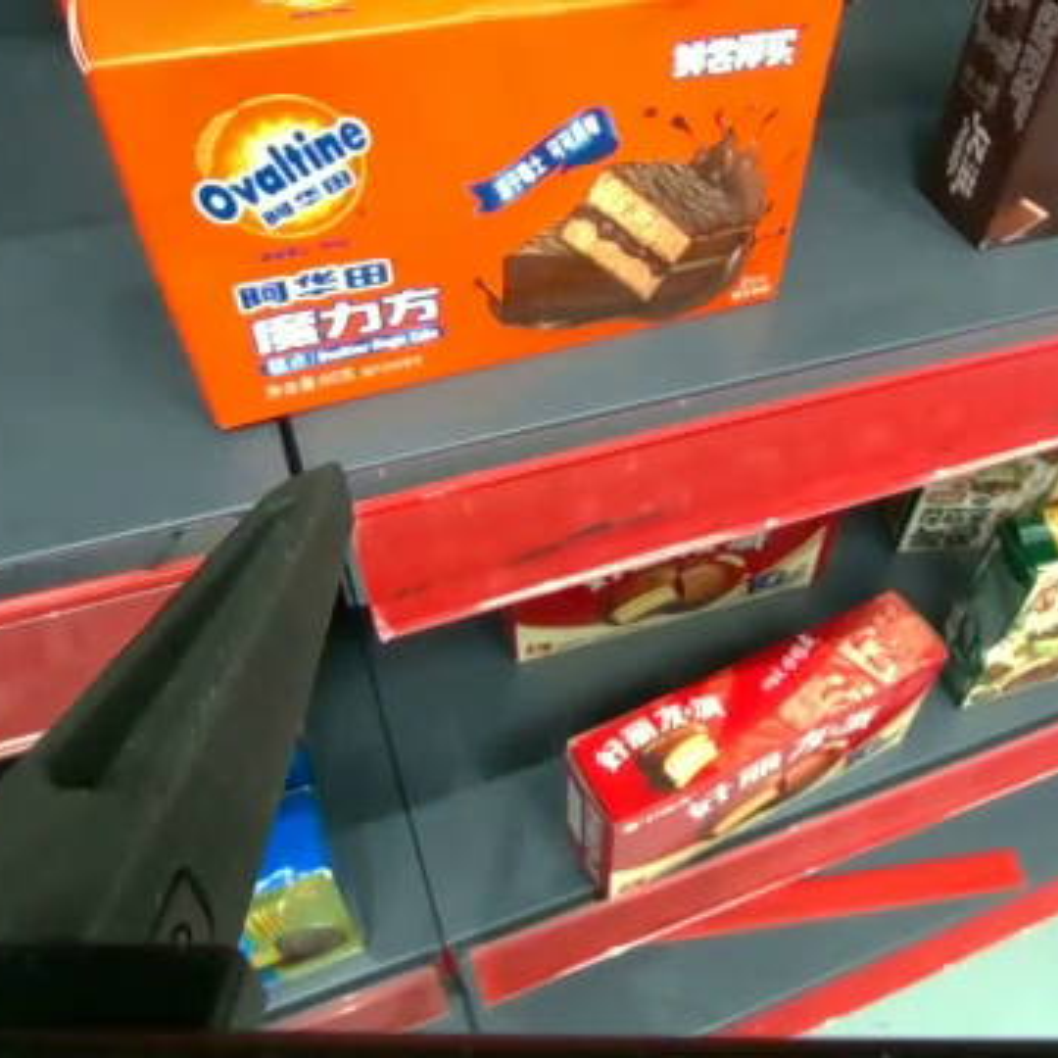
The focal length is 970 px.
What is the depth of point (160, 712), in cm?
8.0
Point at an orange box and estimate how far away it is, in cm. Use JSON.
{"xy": [456, 186], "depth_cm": 23.1}
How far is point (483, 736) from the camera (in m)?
0.624
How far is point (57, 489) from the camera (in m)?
0.237
